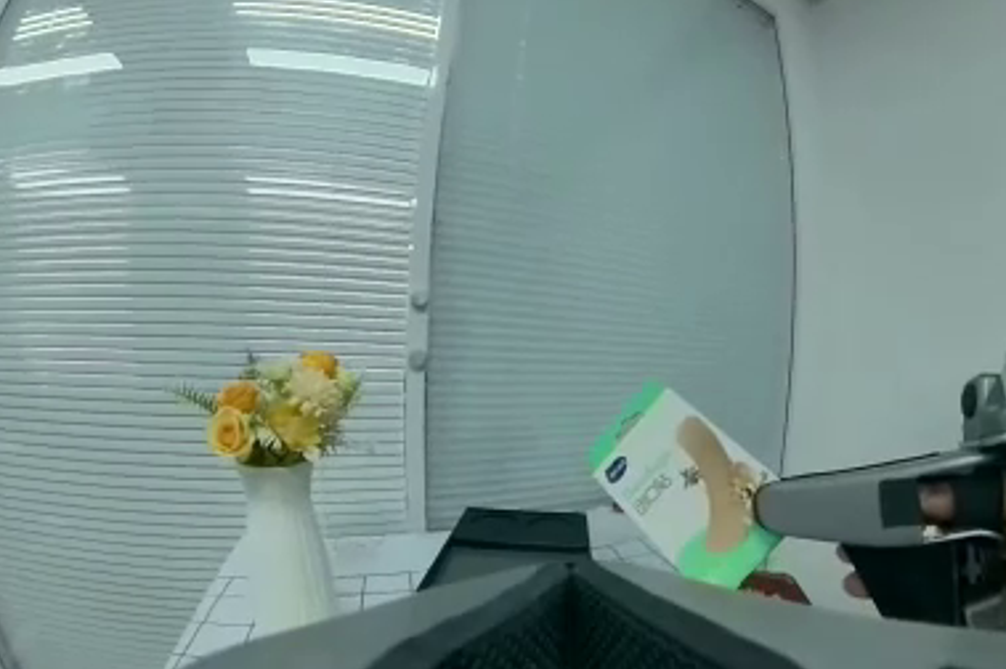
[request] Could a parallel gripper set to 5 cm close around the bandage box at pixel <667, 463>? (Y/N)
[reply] N
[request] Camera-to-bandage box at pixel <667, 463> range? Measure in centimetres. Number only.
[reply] 21.3
